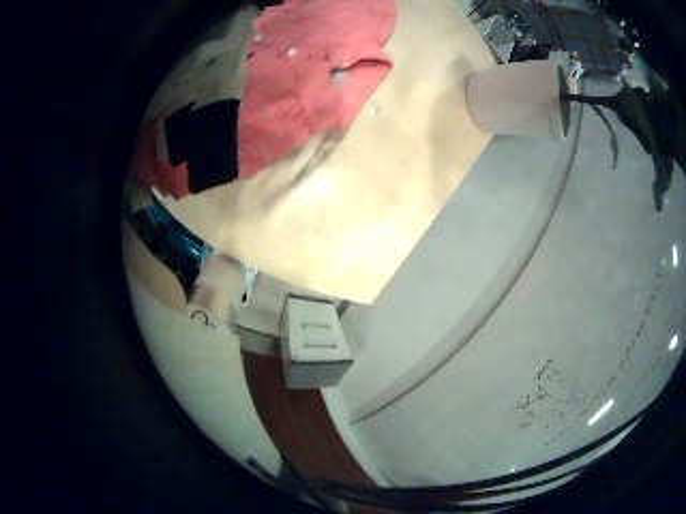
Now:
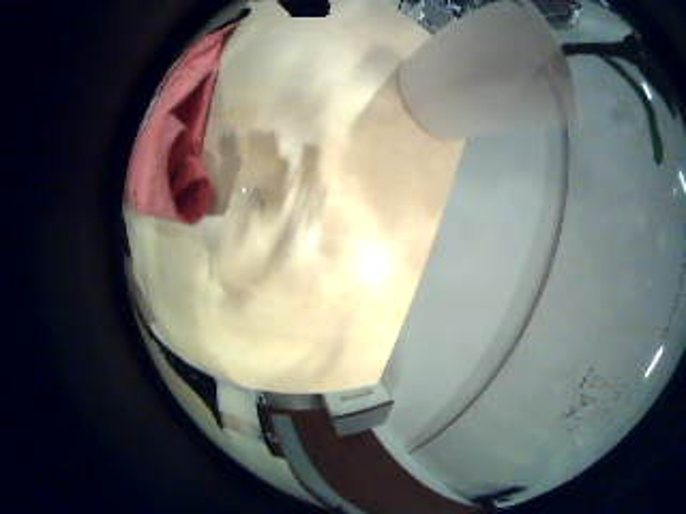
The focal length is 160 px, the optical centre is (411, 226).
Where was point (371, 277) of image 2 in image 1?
[412, 192]
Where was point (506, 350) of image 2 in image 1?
[475, 325]
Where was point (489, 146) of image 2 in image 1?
[504, 157]
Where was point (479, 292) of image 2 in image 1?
[463, 269]
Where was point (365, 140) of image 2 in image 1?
[440, 108]
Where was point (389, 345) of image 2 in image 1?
[396, 263]
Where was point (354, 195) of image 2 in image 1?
[424, 135]
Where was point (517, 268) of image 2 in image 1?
[500, 256]
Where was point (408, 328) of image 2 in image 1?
[388, 292]
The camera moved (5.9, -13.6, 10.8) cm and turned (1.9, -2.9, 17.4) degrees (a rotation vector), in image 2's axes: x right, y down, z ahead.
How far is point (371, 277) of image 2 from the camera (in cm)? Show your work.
Same point in image 1: (412, 192)
Lens distortion: small
Without the rotation = (412, 192) rotated by (-1.9, 2.9, -17.4) degrees = (411, 197)
Shift in y = 197 - 277 = -80 px
Pixels from centre = 197 - 226 = -29 px
Depth = (focal length * move down - pixels from centre * move ahead) / shift = (160 * (-13.6) - (-29) * 10.8) / (-80) = (-2176 - (-313.2)) / (-80) = -1862.8 / (-80) = 23.3 cm
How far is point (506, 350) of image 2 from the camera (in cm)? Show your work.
Same point in image 1: (475, 325)
Lens distortion: too large to triangulate
Estimated depth ≈ 46.4 cm
